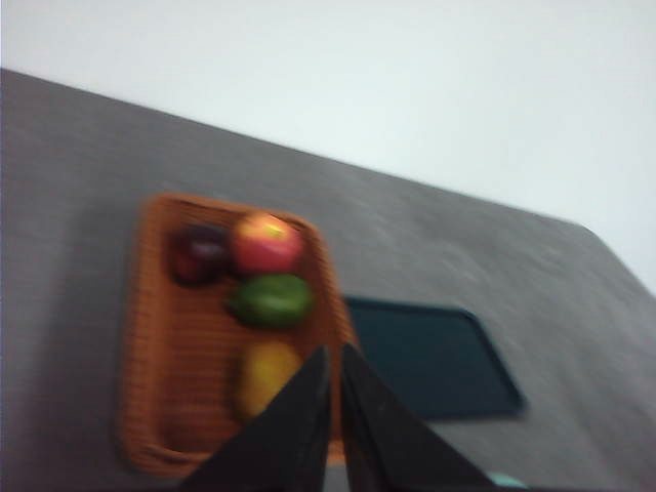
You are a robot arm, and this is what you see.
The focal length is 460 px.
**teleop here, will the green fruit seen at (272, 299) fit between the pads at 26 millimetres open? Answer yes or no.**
No.

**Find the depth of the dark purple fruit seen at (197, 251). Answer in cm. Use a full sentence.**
In this image, the depth of the dark purple fruit seen at (197, 251) is roughly 44.6 centimetres.

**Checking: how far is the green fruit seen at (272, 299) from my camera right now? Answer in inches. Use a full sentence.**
The green fruit seen at (272, 299) is at a depth of 17.5 inches.

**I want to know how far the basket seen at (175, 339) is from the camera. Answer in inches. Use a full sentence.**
The basket seen at (175, 339) lies at roughly 16.6 inches from the camera.

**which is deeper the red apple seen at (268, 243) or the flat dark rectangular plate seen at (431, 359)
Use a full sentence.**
Comparing how far the red apple seen at (268, 243) and the flat dark rectangular plate seen at (431, 359) are from the camera, the farther is the flat dark rectangular plate.

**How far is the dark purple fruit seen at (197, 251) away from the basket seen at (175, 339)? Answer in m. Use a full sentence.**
Between the dark purple fruit seen at (197, 251) and the basket seen at (175, 339), the distance is 0.084 metres.

